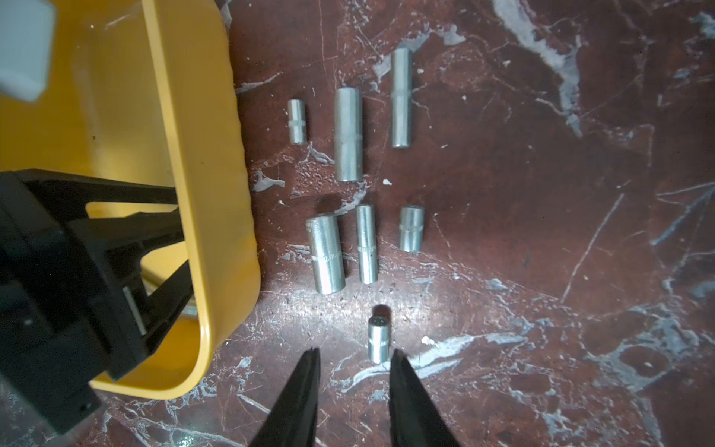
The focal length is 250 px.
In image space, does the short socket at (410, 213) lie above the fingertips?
yes
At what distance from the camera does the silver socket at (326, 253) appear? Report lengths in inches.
around 6.2 inches
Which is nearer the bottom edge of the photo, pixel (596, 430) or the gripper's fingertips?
pixel (596, 430)
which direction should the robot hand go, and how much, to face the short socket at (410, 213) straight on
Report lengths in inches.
right by 1.3 inches and up by 1.0 inches
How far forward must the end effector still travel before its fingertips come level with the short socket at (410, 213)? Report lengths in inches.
around 2.7 inches
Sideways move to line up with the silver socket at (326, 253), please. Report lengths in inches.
left by 0.7 inches
